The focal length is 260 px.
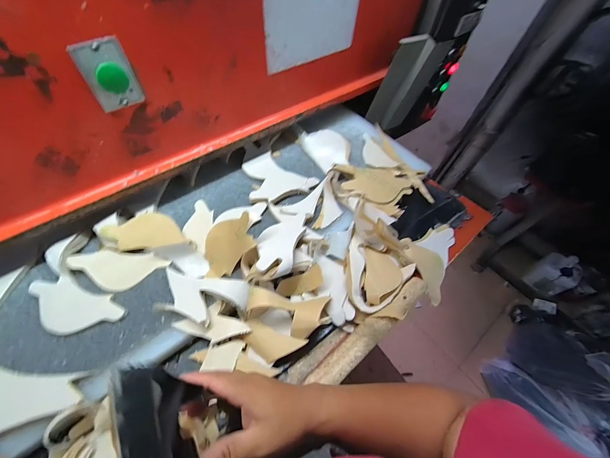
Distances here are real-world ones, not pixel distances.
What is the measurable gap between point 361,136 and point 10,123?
0.685 meters

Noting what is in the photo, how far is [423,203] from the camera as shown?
2.123 feet

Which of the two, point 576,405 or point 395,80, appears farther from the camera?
point 576,405

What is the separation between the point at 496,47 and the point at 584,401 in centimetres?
159.5

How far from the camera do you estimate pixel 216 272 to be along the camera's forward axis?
1.629ft

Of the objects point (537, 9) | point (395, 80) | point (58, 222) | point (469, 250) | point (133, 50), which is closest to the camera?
point (133, 50)

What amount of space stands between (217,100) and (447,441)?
0.623 meters

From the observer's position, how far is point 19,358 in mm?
407

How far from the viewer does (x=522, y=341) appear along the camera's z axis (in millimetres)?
1292

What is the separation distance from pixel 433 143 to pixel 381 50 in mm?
1226

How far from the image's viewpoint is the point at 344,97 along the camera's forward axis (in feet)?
2.303

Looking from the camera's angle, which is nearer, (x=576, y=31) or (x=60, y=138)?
(x=60, y=138)

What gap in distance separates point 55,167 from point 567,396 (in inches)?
73.24

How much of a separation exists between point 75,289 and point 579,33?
6.261ft

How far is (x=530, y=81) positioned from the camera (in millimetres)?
1276

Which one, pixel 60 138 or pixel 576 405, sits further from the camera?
pixel 576 405

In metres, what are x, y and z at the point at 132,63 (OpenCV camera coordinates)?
(-0.255, -0.244, 0.386)

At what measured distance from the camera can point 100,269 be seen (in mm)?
480

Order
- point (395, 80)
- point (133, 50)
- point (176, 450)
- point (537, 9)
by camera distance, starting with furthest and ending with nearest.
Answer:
point (537, 9) > point (395, 80) > point (133, 50) > point (176, 450)

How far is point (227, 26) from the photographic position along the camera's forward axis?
434 mm

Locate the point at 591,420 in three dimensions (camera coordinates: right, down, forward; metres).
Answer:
(1.140, 0.763, 1.041)

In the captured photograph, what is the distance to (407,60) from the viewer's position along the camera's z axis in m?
0.676

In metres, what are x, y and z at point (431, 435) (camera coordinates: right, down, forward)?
(0.139, 0.227, 0.287)
